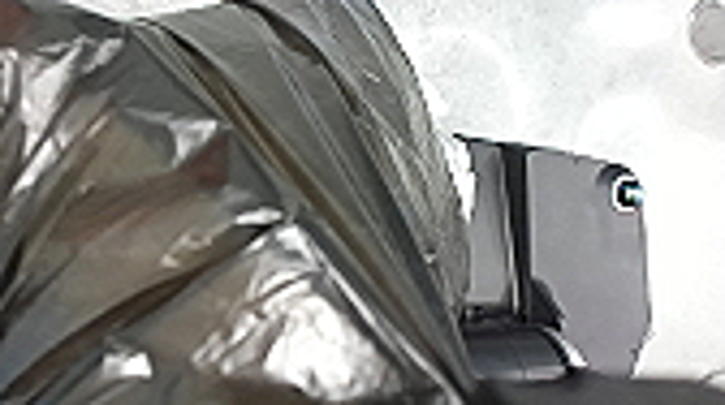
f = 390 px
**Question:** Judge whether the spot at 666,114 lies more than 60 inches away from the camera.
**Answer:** No.

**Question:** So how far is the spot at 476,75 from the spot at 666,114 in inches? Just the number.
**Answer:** 24.3

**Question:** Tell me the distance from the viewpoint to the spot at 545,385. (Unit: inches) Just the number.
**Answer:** 3.0

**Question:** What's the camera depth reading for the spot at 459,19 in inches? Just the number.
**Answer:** 35.1

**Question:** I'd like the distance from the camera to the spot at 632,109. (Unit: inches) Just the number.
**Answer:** 41.5

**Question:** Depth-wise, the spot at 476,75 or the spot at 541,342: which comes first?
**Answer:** spot at 541,342

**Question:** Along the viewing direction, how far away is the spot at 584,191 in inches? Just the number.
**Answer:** 23.4

